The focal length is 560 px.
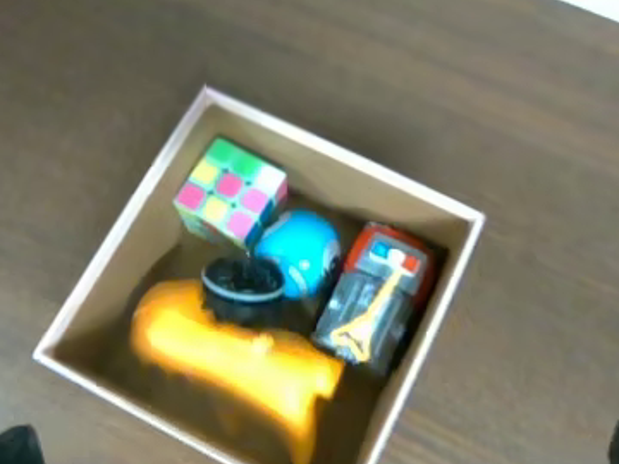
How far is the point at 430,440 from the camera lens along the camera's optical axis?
38.3cm

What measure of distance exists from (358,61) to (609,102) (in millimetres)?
216

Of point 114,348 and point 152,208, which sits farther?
point 114,348

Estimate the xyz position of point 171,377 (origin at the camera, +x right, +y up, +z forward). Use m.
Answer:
(-0.098, -0.103, 0.392)

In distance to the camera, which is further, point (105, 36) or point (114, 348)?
point (105, 36)

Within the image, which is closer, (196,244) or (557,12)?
(196,244)

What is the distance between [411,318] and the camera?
0.352m

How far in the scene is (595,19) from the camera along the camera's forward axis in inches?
19.79

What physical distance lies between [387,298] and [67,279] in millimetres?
242

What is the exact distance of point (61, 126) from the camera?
1.505ft

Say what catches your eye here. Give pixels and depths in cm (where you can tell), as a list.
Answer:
- red-orange packet (231, 356): 33.7 cm
- container (343, 153): 34.6 cm
- blue ball (301, 251): 36.6 cm
- colour cube (232, 189): 37.8 cm
- black ring (239, 284)

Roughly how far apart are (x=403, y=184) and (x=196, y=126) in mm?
133

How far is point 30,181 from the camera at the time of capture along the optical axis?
44.2cm

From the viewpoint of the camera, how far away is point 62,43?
19.07 inches

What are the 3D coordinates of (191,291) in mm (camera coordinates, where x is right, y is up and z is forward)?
(-76, -38, 358)

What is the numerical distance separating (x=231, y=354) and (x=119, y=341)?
0.108 metres

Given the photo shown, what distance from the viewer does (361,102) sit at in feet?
1.543

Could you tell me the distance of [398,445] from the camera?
0.381 metres
